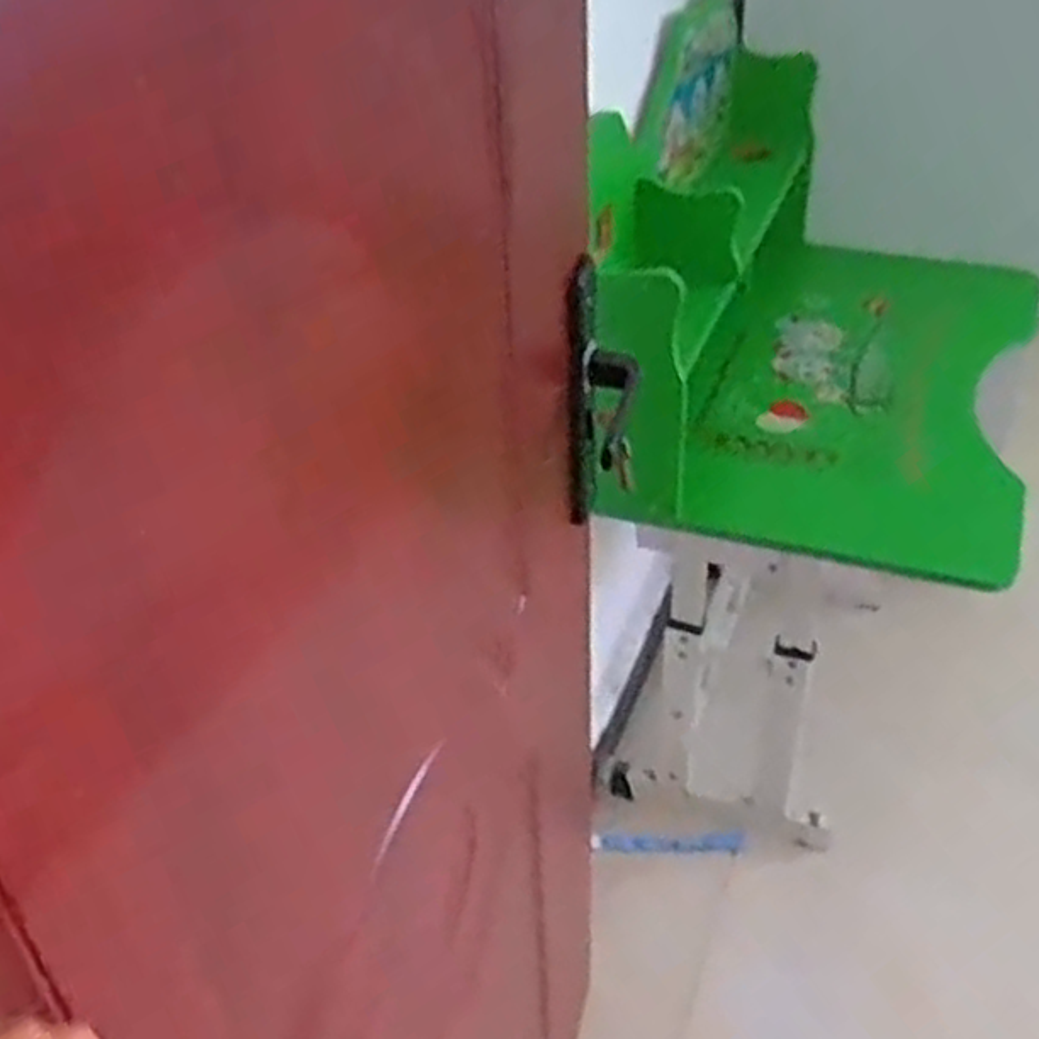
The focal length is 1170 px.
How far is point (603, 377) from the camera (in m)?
0.922
